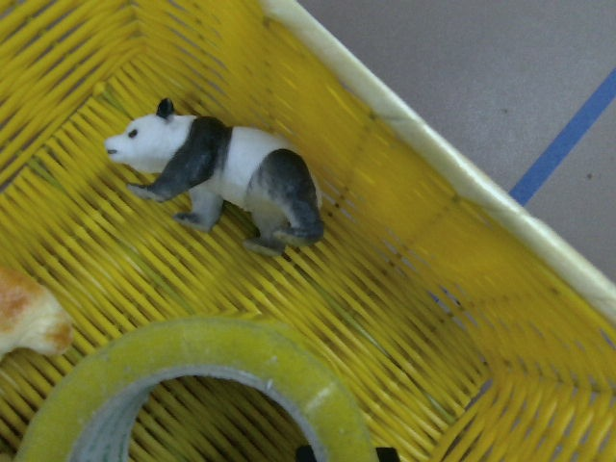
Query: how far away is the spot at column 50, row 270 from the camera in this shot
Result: Roughly 21.4 centimeters from the viewpoint.
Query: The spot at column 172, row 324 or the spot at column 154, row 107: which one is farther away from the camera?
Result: The spot at column 154, row 107 is further.
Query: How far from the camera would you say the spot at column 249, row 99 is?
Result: The camera is 20.8 centimeters from the spot at column 249, row 99.
